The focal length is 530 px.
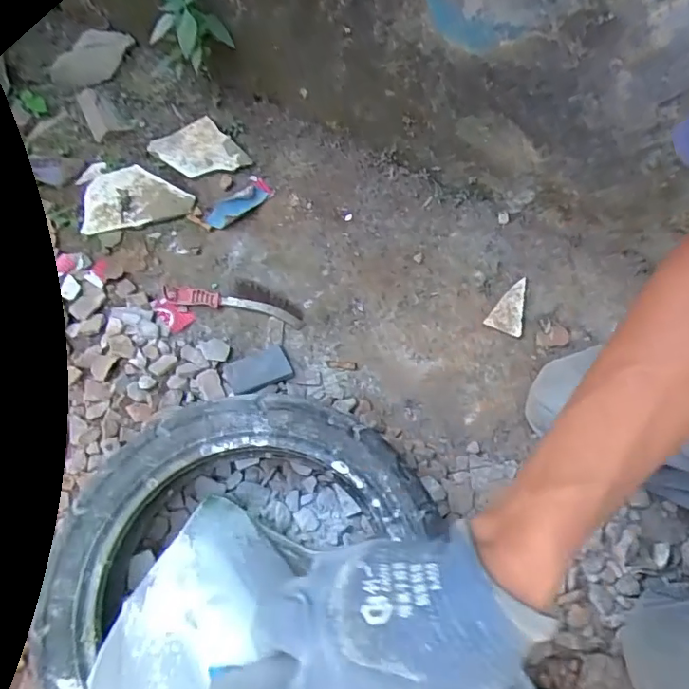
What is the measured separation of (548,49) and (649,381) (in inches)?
20.67

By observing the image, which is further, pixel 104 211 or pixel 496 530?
pixel 104 211

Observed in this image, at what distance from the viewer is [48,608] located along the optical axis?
55.1 centimetres

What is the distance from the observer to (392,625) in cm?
27.3

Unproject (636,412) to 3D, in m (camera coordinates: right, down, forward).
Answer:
(0.159, 0.037, 0.290)

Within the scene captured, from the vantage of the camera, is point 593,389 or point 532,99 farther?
point 532,99

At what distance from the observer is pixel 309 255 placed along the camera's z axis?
86.3 centimetres

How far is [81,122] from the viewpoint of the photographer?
3.108ft

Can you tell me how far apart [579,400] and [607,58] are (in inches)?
19.74

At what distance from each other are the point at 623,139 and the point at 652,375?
1.699 feet

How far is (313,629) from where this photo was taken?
11.29 inches

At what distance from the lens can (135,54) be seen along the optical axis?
0.95 metres

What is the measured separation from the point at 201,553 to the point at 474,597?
30.3 centimetres

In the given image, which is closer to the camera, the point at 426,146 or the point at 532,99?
the point at 532,99

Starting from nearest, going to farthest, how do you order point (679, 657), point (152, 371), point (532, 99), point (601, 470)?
point (601, 470) → point (679, 657) → point (532, 99) → point (152, 371)

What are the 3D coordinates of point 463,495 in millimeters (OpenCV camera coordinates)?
(168, 213, 751)

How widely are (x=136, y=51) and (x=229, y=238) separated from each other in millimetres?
394

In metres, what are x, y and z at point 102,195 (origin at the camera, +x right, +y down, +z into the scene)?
(-0.404, -0.250, 0.891)

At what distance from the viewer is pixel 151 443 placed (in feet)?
2.03

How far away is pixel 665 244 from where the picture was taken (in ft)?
2.58

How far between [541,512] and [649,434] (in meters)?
0.07

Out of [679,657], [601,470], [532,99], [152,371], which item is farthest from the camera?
[152,371]

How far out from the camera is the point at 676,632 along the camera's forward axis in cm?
56.0
